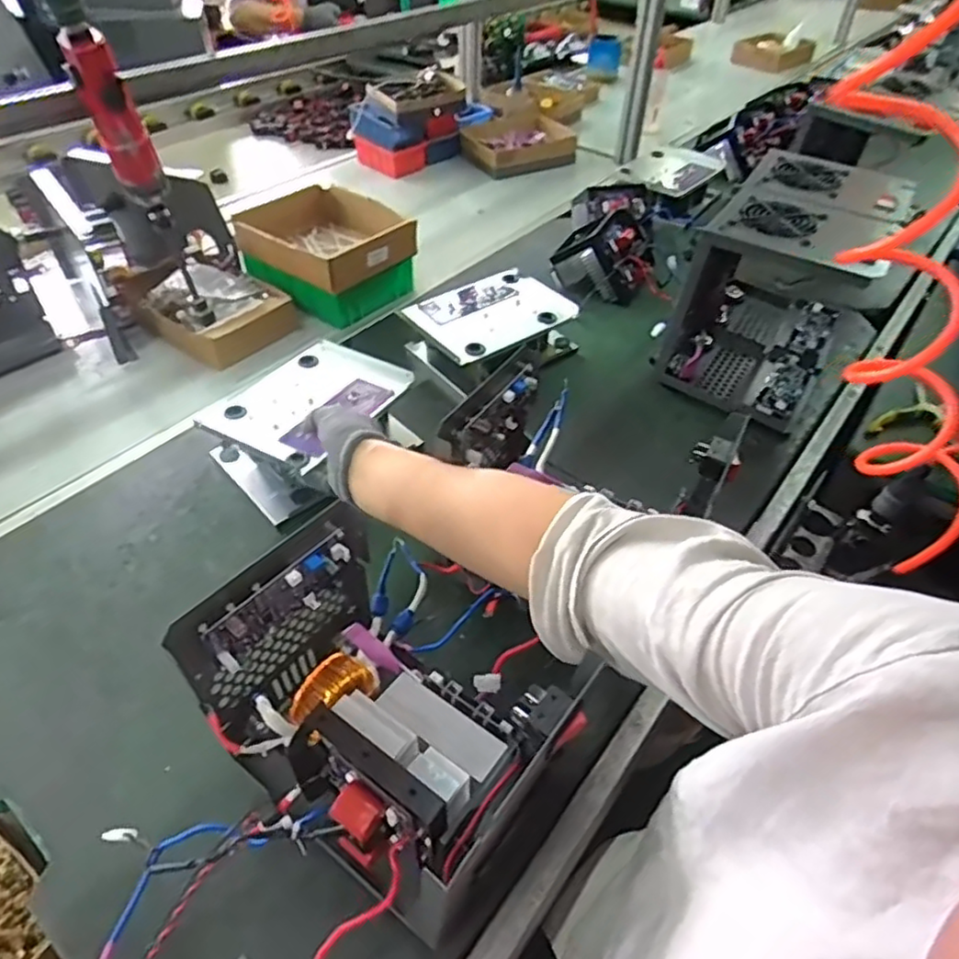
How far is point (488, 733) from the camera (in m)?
0.384
